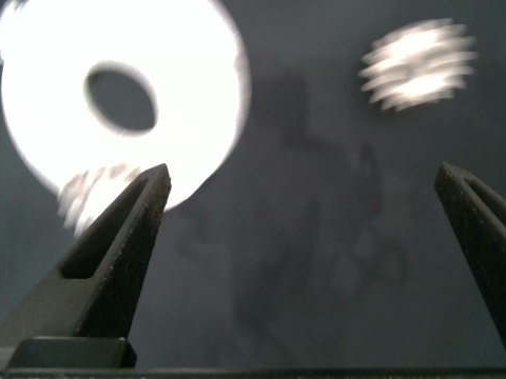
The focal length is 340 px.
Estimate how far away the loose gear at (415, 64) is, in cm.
19.6
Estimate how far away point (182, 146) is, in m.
0.209
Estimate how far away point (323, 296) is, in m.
0.248
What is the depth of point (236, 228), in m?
0.234
